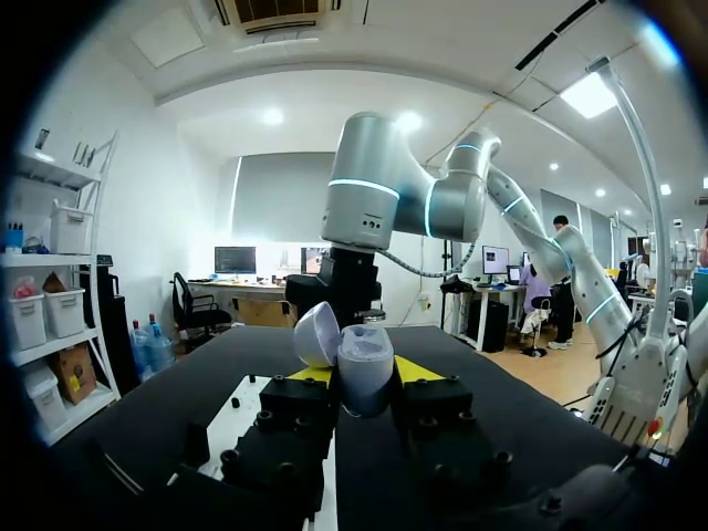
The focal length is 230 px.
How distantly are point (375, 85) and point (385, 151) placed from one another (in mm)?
1869

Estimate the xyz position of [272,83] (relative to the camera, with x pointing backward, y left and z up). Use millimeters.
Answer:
(-1377, 776, 1569)

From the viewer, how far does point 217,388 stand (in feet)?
0.947

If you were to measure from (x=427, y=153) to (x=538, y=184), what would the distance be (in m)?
2.166

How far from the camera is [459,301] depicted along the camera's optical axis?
269.6cm

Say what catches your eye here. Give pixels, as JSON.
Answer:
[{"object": "lid", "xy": [315, 333]}]

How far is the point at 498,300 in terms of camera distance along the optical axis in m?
2.836

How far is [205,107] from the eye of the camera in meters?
1.461

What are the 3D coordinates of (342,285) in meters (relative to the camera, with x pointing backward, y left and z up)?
(-0.288, 0.028, -0.020)

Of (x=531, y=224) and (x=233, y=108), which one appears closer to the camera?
(x=531, y=224)

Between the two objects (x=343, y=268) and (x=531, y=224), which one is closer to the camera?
(x=343, y=268)

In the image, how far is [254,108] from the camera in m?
1.703

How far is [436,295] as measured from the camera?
2.982 m

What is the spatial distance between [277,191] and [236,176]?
716 mm

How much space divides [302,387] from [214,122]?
9.299 feet

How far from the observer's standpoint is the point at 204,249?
2473 mm

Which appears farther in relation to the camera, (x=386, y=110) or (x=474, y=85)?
(x=386, y=110)

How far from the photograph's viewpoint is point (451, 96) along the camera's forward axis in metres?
1.525
